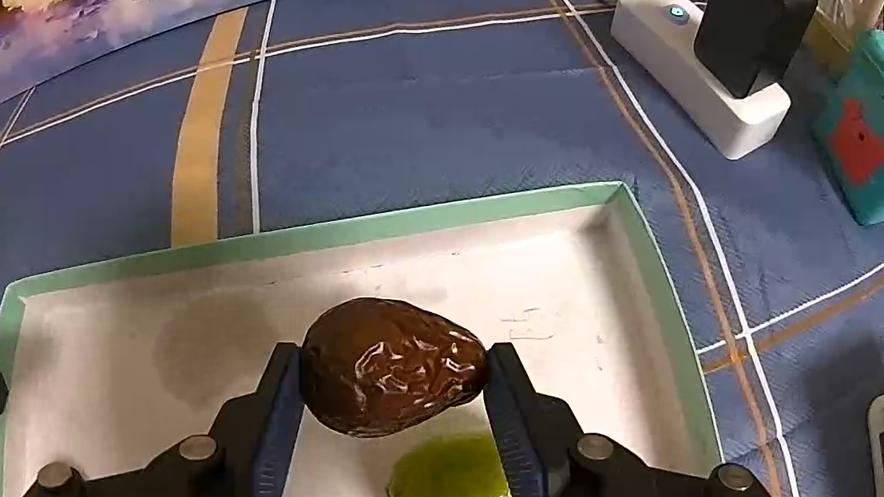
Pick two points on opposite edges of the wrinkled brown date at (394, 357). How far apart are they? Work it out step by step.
Actual size ≈ 3.1 cm
Edge pixels: (394, 300), (394, 433)
Size in pixels = 433 − 300 = 133 px
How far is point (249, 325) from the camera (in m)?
0.195
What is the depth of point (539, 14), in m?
0.279
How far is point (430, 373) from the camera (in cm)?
10.3
